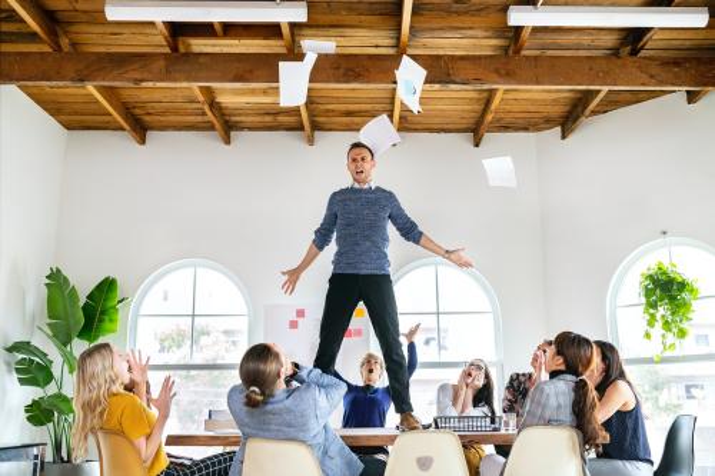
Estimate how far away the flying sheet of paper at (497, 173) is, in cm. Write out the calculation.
Opposite edges: (484, 171), (515, 171)
Actual size ≈ 17.8 cm
Size in pixels = 515 − 484 = 31 px
Focal length ≈ 730 px
Distance from the camera = focal length × actual size ÷ size in pixels = 730 × 17.8 ÷ 31 = 419.2 cm
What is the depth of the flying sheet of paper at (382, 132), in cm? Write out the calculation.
Opposite edges: (359, 141), (391, 121)
Actual size ≈ 19.1 cm
Size in pixels = √((391 − 359)² + (141 − 121)²) = 38 px
Distance from the camera = focal length × actual size ÷ size in pixels = 730 × 19.1 ÷ 38 = 366.9 cm
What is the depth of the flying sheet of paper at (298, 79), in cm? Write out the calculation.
Opposite edges: (305, 53), (305, 102)
Actual size ≈ 28.6 cm
Size in pixels = 102 − 53 = 49 px
Distance from the camera = focal length × actual size ÷ size in pixels = 730 × 28.6 ÷ 49 = 426.1 cm
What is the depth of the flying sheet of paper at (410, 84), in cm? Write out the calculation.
Opposite edges: (403, 55), (417, 114)
Actual size ≈ 35.8 cm
Size in pixels = √((417 − 403)² + (114 − 55)²) = 61 px
Distance from the camera = focal length × actual size ÷ size in pixels = 730 × 35.8 ÷ 61 = 428.4 cm
